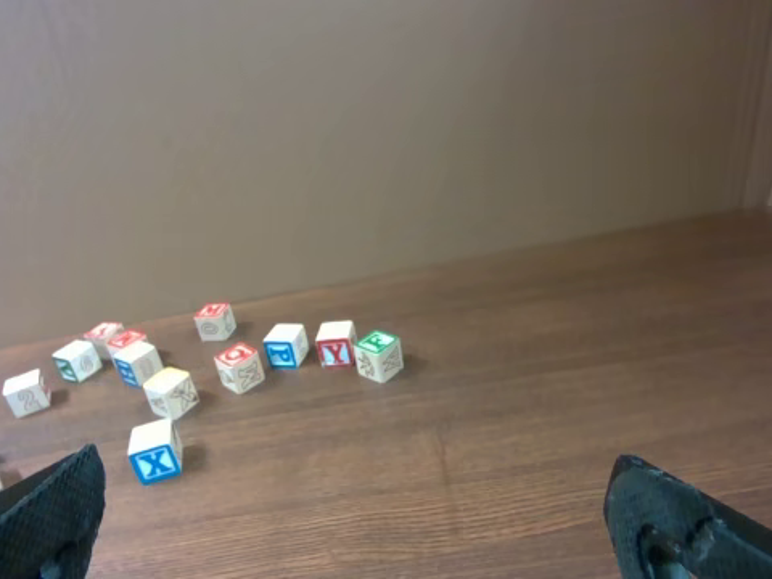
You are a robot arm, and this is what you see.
Working right-to-left across the frame, which of the blue-print cube at pixel <155, 444> and the red-faced cube at pixel <336, 335> gets handled last, the blue-print cube at pixel <155, 444> or the red-faced cube at pixel <336, 335>?
Answer:
the blue-print cube
Sliding the red-faced cube at pixel <336, 335> away from the blue-print cube at pixel <155, 444>? Push it left or right, as the camera sees it?
Answer:
right
Which is nearer to bumping into the top border of the picture: the red-faced cube at pixel <336, 335> or the blue-print cube at pixel <155, 444>?
Answer:
the red-faced cube
